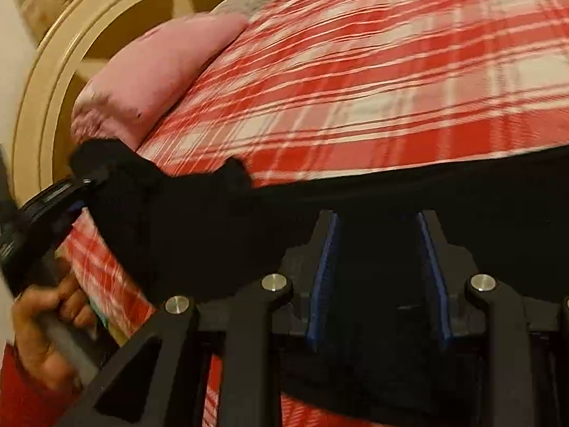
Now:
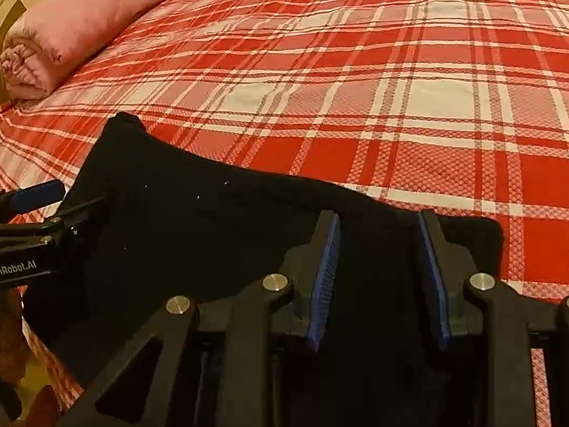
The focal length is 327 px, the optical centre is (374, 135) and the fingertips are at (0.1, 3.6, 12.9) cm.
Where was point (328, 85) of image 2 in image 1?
[442, 82]
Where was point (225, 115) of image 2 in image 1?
[354, 127]
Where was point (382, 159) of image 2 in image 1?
[517, 128]
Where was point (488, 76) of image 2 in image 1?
out of view
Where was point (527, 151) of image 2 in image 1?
out of view
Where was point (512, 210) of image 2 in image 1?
out of view
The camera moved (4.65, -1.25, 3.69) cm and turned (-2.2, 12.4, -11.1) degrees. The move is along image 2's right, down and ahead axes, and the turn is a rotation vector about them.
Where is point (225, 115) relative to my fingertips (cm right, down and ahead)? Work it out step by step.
Match in image 1: (354, 127)
Lens distortion: too large to triangulate
Estimated depth ≈ 26.0 cm
Right of the camera ≈ -12.8 cm
Down from the camera ≈ -1.7 cm
Offset = (right, down, depth) - fingertips = (-12.8, -1.7, 26.0) - (0.1, 3.6, 12.9) = (-12.9, -5.3, 13.1) cm
Between the fingers? no
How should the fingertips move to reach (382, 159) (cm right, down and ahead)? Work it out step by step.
Match in image 1: (517, 128)
Lens distortion: too large to triangulate
Estimated depth ≈ 18.9 cm
Right of the camera = (x - centre x) · depth / focal length = (382 - 374) · 18.9 / 327 = 0.5 cm
Down from the camera = (y - centre y) · depth / focal length = (159 - 135) · 18.9 / 327 = 1.4 cm
Offset = (right, down, depth) - fingertips = (0.5, 1.4, 18.9) - (0.1, 3.6, 12.9) = (0.4, -2.2, 6.0) cm
Between the fingers? no
